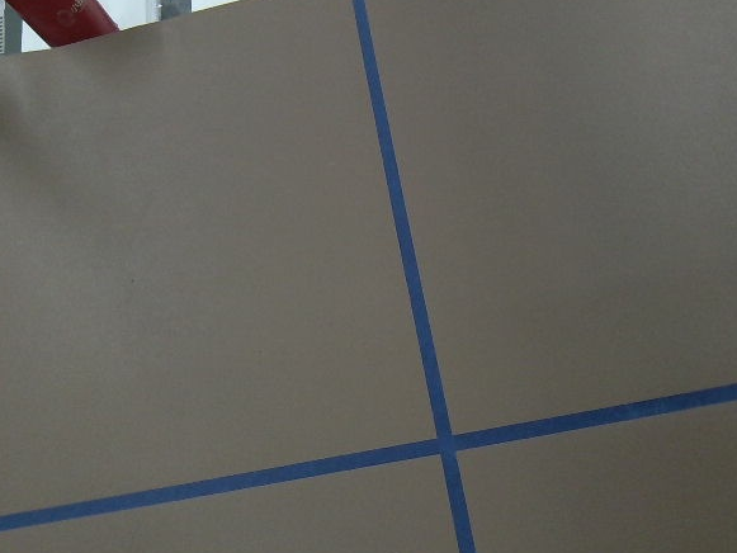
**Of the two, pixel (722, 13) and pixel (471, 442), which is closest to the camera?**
That would be pixel (471, 442).

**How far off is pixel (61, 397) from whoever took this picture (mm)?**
420 mm, roughly.

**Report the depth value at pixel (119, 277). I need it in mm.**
It's 444 mm away.

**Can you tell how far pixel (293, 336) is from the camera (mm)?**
Somewhere near 409 mm.

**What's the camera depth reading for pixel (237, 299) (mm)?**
Around 424 mm.

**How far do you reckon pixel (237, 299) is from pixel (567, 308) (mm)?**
Somewhere around 228 mm.

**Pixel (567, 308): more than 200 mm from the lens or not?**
Yes

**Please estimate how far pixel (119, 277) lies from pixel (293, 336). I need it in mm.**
Around 144 mm, point to point.

